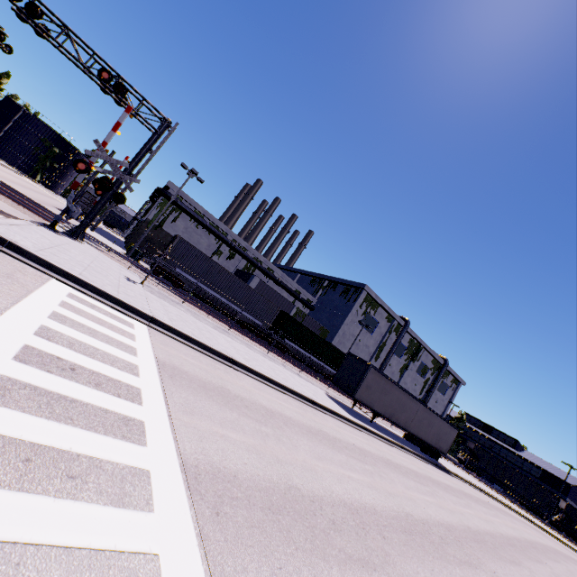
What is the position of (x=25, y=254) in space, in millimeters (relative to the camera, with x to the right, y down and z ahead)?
(-7394, -951, 8117)

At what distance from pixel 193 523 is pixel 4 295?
5440 mm

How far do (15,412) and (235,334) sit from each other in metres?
20.0

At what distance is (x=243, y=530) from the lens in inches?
139

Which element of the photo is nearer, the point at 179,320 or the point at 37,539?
the point at 37,539

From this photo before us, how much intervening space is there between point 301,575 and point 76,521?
8.58 ft

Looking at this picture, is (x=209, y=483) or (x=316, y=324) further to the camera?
(x=316, y=324)

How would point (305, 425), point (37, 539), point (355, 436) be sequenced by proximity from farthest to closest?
1. point (355, 436)
2. point (305, 425)
3. point (37, 539)

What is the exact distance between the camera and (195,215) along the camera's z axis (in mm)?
40062

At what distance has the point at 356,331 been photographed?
47.6 metres

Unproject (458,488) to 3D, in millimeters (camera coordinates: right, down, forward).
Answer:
(12140, 14266, 20609)

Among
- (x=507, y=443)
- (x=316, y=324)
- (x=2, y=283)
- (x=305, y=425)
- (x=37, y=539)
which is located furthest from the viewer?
(x=507, y=443)

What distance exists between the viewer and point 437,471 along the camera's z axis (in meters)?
22.1

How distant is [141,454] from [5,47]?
103 feet

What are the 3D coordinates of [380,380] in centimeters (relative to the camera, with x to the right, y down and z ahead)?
(697, 704, 2197)

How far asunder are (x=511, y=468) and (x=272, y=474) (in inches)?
2288

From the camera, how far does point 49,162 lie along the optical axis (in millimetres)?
67188

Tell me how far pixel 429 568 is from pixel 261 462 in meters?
4.00

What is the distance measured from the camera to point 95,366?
5.03 meters

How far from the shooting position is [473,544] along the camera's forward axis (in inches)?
368

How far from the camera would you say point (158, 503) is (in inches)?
123

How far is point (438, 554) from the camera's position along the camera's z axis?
6652mm

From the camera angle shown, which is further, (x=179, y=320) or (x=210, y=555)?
(x=179, y=320)
